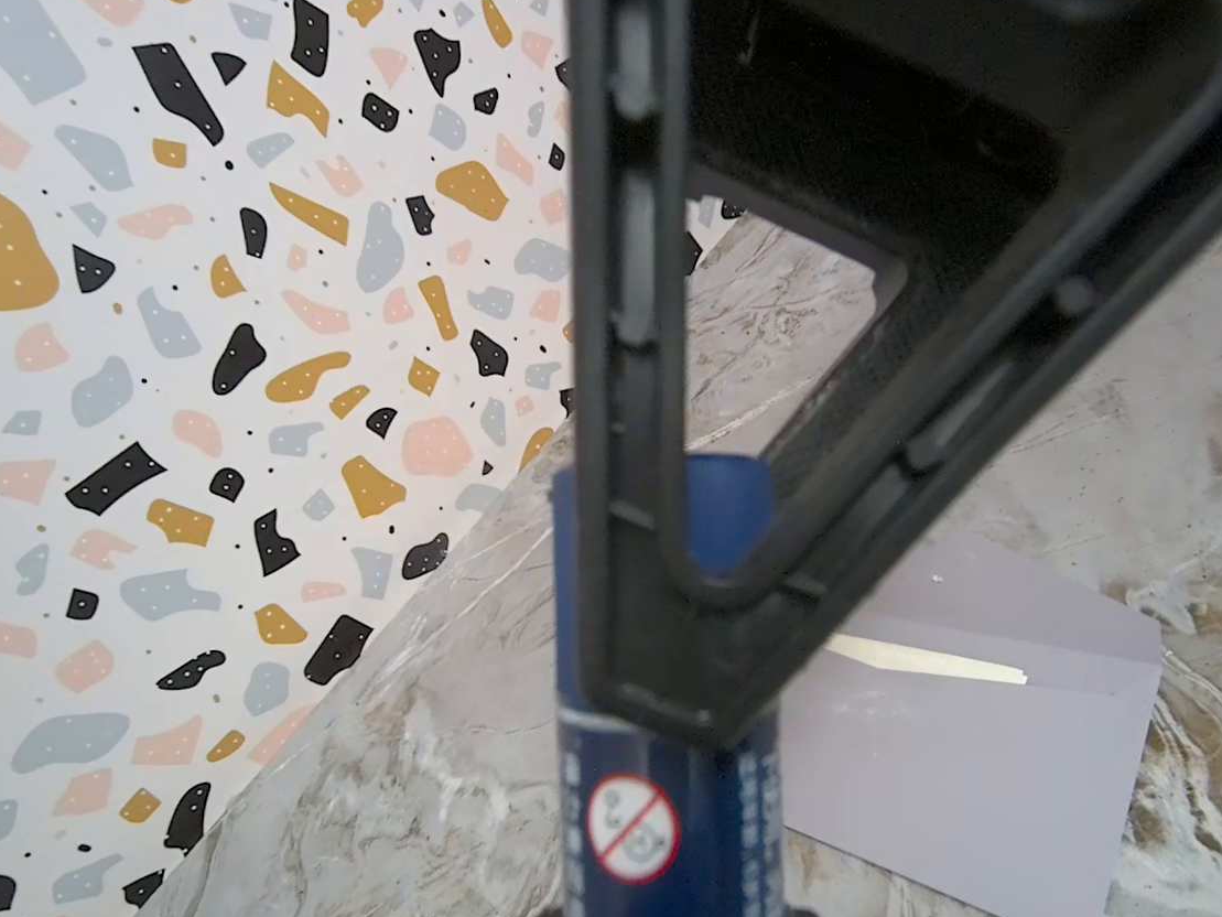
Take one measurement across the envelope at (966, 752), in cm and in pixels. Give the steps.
Actual span ≈ 14.8 cm
Edges: (913, 880), (1046, 566)
Span in the image = √((1046 − 913)² + (880 − 566)²) = 341 px
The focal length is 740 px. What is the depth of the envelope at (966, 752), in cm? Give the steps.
Distance from the camera = focal length × actual span ÷ span in the image = 740 × 14.8 ÷ 341 = 32.1 cm
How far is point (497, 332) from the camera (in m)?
0.665
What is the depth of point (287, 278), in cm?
54.6
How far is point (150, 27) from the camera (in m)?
0.472
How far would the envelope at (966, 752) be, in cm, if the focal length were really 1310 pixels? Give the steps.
Distance from the camera = focal length × actual span ÷ span in the image = 1310 × 14.8 ÷ 341 = 56.9 cm
